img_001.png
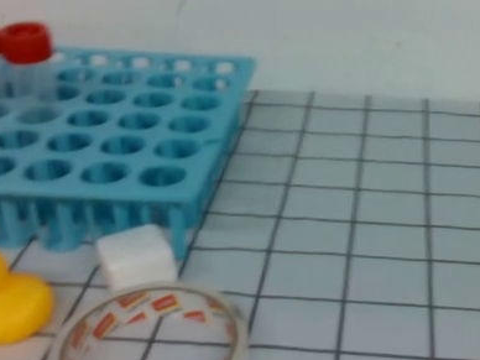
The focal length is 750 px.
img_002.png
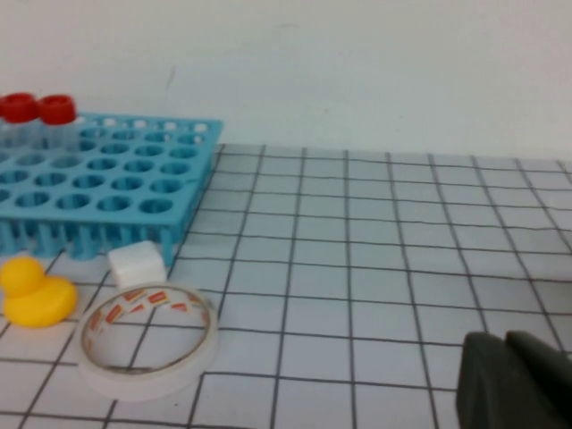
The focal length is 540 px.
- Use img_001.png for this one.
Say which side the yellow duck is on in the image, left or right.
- Left.
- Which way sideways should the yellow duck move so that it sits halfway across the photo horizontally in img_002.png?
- Right.
